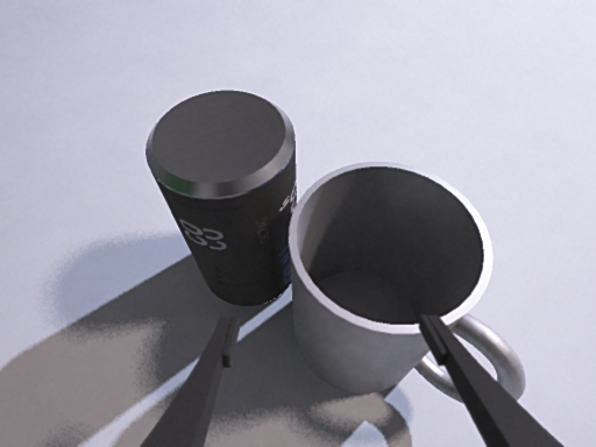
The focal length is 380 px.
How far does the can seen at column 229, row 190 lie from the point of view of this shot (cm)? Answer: 15.1 cm
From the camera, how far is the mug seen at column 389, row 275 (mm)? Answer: 248 mm
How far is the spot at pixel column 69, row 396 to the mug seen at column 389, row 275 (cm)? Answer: 20.5 cm
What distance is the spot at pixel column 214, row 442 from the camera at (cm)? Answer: 20.6 cm
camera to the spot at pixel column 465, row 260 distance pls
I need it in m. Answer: 0.167 m
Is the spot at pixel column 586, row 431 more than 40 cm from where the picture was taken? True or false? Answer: false
